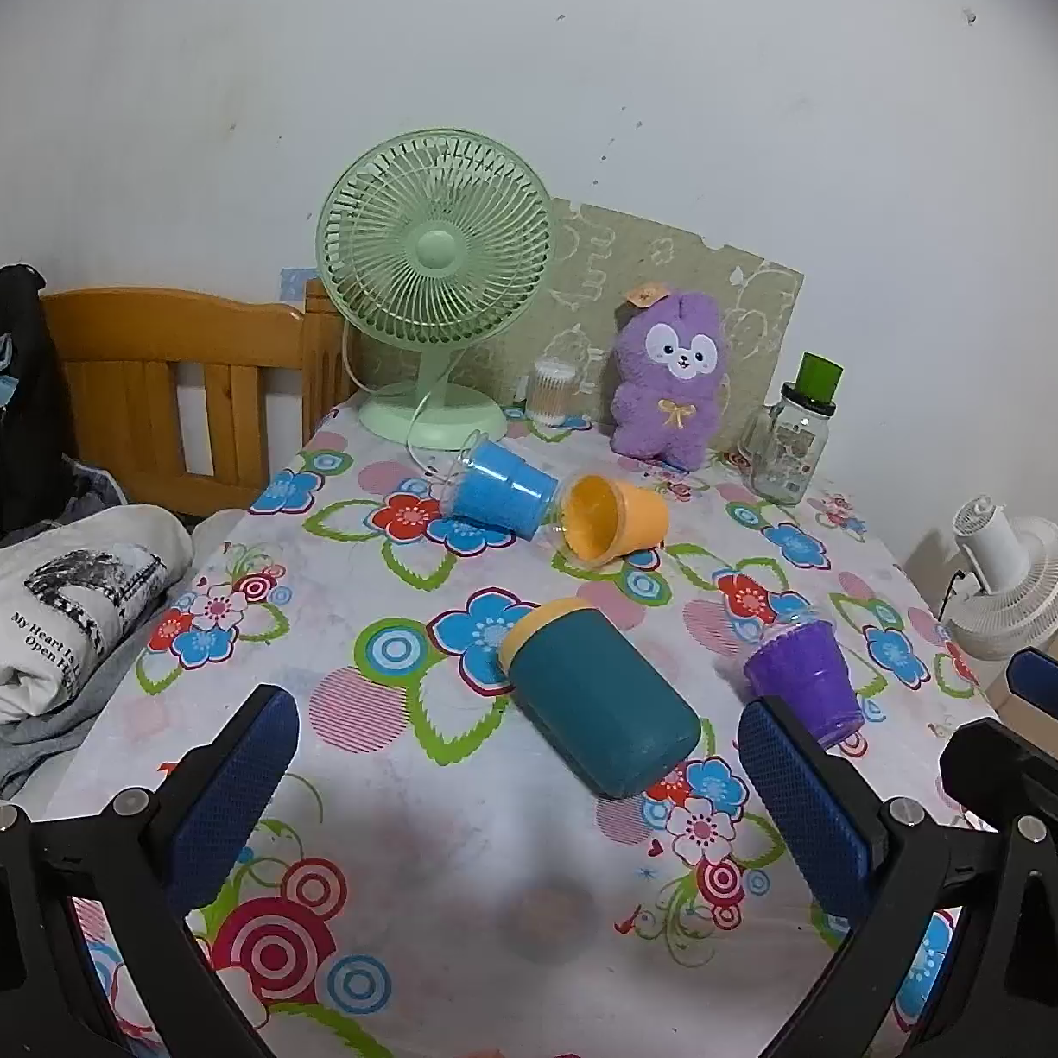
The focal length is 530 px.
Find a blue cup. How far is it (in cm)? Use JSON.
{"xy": [497, 490], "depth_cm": 41.9}
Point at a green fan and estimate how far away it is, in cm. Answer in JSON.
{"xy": [434, 233], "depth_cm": 39.5}
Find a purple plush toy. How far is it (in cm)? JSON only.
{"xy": [670, 350], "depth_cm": 58.2}
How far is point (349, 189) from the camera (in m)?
0.38
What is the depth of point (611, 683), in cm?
25.9
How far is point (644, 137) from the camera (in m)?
0.50
